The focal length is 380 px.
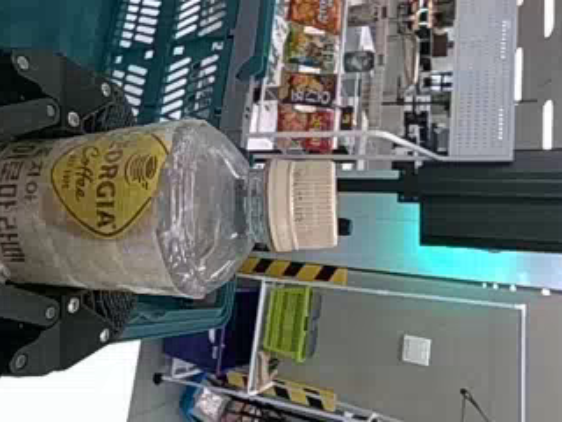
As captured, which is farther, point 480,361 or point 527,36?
point 527,36

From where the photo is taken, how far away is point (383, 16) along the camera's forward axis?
1304 mm

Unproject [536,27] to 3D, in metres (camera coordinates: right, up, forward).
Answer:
(3.831, 2.756, 5.707)

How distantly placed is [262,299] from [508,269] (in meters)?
1.178

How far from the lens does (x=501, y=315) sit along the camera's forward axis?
5.750 feet

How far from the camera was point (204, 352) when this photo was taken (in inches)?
63.54

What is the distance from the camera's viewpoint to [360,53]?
1253mm

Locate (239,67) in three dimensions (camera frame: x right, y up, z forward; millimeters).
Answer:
(-45, 154, 409)

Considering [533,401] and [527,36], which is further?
[527,36]

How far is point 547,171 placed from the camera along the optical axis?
1178 millimetres

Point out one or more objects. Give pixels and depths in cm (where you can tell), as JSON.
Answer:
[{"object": "basket", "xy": [187, 320], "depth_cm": 31.3}, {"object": "bottle", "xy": [109, 208]}]

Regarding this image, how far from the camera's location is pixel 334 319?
2033 mm

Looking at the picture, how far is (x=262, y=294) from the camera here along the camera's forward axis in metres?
1.803

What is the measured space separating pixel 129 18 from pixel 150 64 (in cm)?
9.3

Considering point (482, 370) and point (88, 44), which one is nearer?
point (88, 44)

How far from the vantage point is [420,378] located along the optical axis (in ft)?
5.982

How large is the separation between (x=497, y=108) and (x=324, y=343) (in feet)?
4.541

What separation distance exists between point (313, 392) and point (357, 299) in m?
0.523
